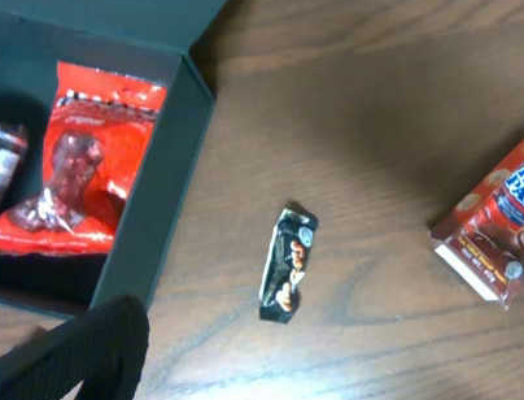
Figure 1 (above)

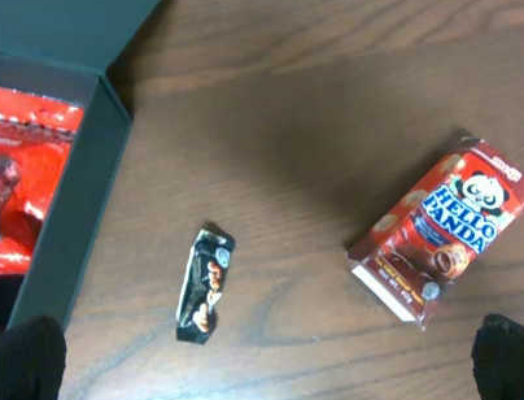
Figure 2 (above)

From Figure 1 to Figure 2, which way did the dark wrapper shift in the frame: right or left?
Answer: Left.
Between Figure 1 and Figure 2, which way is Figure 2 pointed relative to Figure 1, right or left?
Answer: Right.
